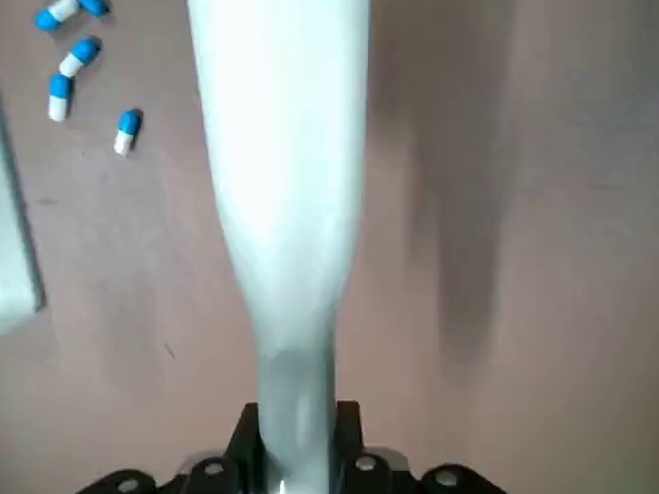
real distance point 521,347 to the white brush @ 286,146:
22.5 centimeters.
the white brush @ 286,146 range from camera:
10.7 centimeters.
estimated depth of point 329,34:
10.3 centimeters.
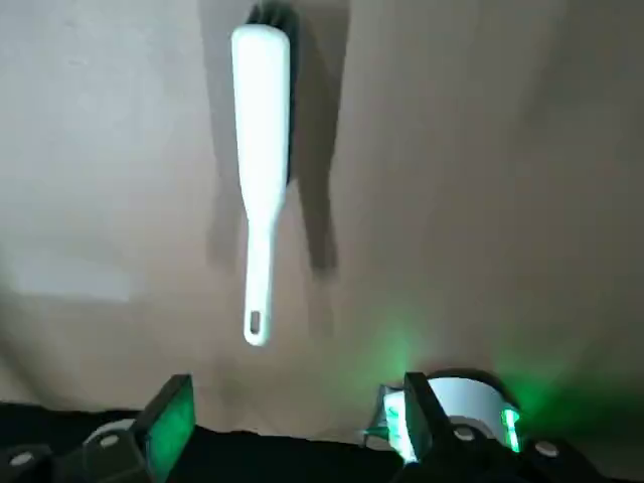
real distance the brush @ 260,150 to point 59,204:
26.0 centimeters.
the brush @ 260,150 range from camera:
29.3 centimeters.
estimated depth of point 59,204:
40.9 centimeters.
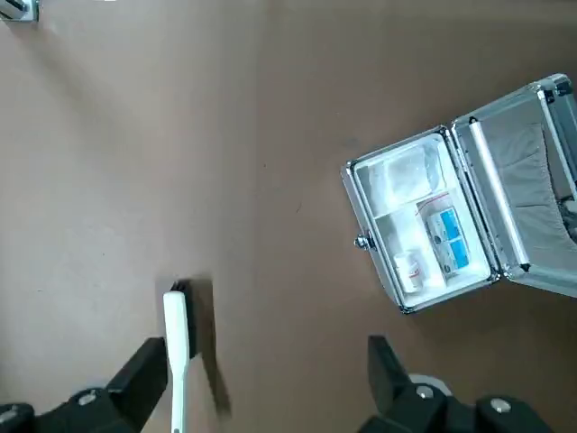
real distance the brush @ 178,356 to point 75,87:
53.2 centimeters.
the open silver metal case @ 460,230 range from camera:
54.6 centimeters.
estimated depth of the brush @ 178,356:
61.9 centimeters.
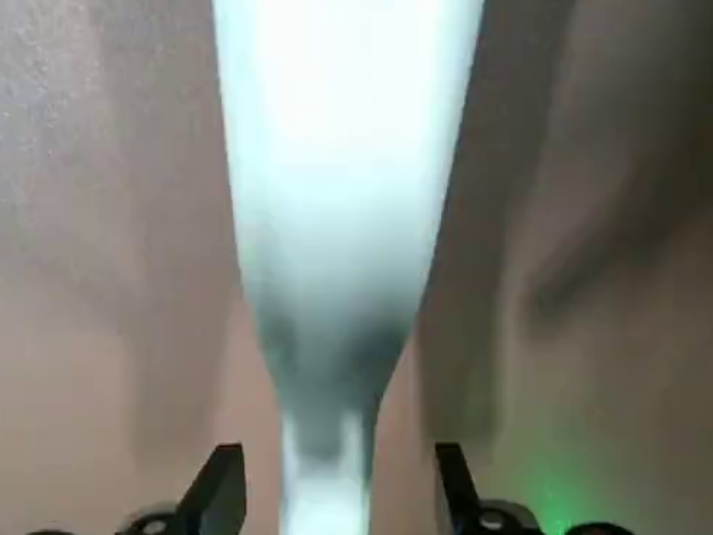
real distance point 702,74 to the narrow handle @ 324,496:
14.4 centimeters.
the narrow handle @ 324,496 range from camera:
13.7 centimeters.
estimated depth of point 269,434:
22.7 centimeters.
